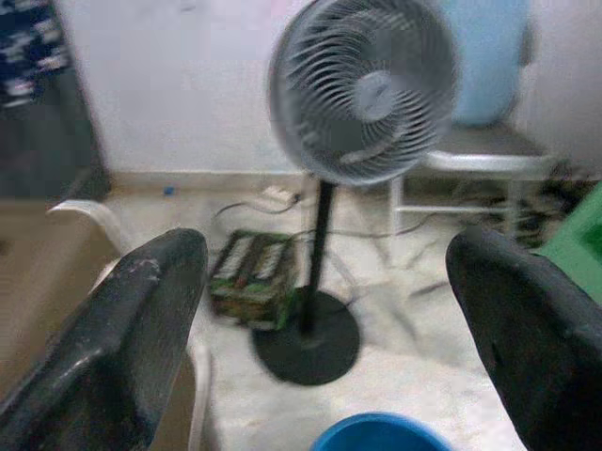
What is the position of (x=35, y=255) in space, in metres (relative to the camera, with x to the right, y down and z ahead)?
(-0.142, 0.015, 0.204)

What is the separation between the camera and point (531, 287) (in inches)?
2.66

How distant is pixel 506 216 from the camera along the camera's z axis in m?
1.225

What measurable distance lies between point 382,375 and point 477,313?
0.897 meters

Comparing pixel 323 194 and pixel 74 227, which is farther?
pixel 323 194

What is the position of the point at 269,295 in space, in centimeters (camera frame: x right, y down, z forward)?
(-7.3, 15.9, 87.8)

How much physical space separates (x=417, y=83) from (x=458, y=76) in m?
0.058

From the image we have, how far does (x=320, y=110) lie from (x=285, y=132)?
0.053m

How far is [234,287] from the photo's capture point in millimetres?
891

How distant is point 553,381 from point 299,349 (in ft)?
2.968

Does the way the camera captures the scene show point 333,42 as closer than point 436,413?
Yes

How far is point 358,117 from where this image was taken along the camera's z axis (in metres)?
0.499

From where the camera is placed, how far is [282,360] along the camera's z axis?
902 mm

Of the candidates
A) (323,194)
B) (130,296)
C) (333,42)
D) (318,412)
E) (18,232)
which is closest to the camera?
(130,296)

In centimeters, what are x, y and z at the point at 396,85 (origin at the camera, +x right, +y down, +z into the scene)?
(12.2, -18.1, 48.8)

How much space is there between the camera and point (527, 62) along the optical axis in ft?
3.674

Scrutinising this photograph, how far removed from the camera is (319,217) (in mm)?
737

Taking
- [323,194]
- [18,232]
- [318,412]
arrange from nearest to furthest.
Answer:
[18,232] → [323,194] → [318,412]

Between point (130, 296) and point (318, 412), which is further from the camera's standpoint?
point (318, 412)

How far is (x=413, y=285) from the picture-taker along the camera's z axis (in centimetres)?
112.4

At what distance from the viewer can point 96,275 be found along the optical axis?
0.748ft

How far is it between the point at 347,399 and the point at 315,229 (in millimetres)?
402
